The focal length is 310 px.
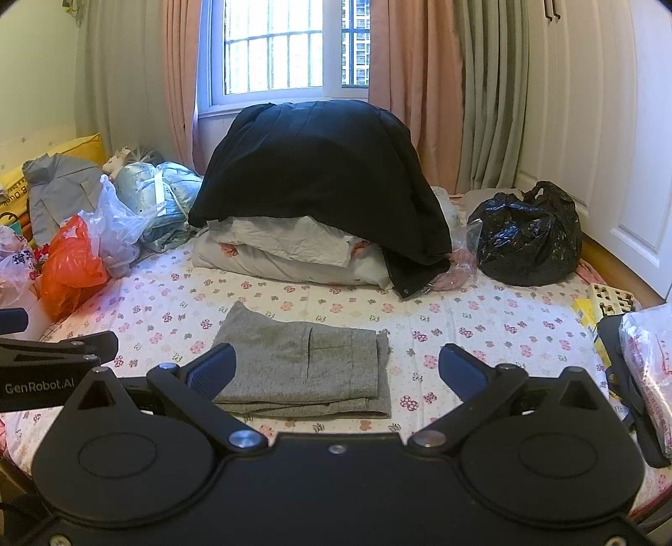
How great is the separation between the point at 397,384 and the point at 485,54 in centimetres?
130.2

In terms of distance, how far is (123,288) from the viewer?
71.3cm

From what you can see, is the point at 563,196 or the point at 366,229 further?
the point at 563,196

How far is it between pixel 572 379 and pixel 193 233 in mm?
1135

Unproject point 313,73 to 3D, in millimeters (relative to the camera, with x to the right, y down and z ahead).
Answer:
(-132, -1005, 1301)

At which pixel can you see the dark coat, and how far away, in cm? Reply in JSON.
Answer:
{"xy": [320, 176], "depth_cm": 66.5}

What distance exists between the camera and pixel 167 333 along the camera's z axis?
575 millimetres

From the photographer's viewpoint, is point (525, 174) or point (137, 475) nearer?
point (137, 475)

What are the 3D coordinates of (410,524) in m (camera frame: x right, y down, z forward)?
(0.011, 0.038, 0.036)

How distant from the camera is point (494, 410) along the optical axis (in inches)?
2.57

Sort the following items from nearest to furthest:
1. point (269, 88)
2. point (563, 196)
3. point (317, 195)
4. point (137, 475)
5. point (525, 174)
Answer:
point (137, 475) < point (317, 195) < point (563, 196) < point (525, 174) < point (269, 88)

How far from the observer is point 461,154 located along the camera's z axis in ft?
3.99

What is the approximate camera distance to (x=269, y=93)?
132.9 cm

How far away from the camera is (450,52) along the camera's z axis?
3.197 feet

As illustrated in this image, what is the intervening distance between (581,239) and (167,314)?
3.803 feet

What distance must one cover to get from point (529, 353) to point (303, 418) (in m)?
0.44

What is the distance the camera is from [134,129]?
1214 millimetres

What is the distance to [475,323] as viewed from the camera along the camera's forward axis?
0.61 meters
